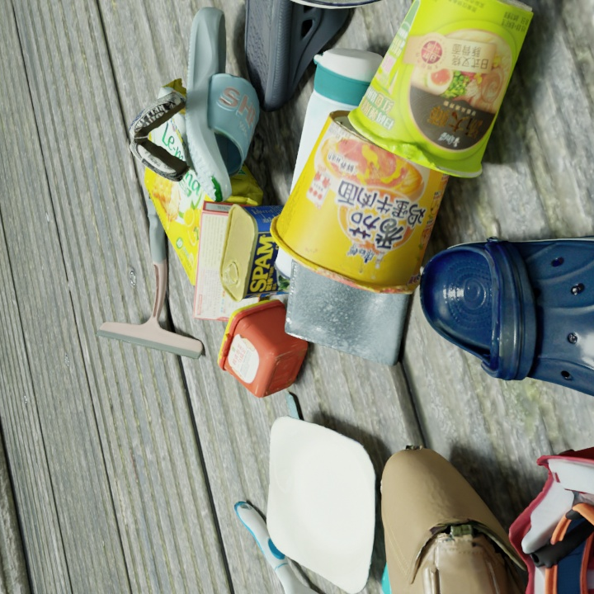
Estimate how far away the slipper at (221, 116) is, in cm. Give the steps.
Edges: (223, 12), (216, 200)
Real span across the view ~ 20.6 cm
Span in the image = sqrt((223 - 216)**2 + (200 - 12)**2) = 188 px
Focal length ~ 760 px
Distance = focal length * real span / span in the image = 760 * 20.6 / 188 = 83.3 cm
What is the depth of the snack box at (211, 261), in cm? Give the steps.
Edges: (220, 202), (210, 320)
Real span across the view ~ 13.7 cm
Span in the image = sqrt((220 - 210)**2 + (320 - 202)**2) = 118 px
Distance = focal length * real span / span in the image = 760 * 13.7 / 118 = 88.2 cm
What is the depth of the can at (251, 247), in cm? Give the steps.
Edges: (252, 206), (250, 298)
Real span across the view ~ 9.8 cm
Span in the image = sqrt((252 - 250)**2 + (298 - 206)**2) = 92 px
Distance = focal length * real span / span in the image = 760 * 9.8 / 92 = 81.0 cm
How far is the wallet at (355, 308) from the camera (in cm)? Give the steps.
Edges: (287, 298), (405, 332)
Real span across the view ~ 11.6 cm
Span in the image = sqrt((405 - 287)**2 + (332 - 298)**2) = 123 px
Distance = focal length * real span / span in the image = 760 * 11.6 / 123 = 71.7 cm
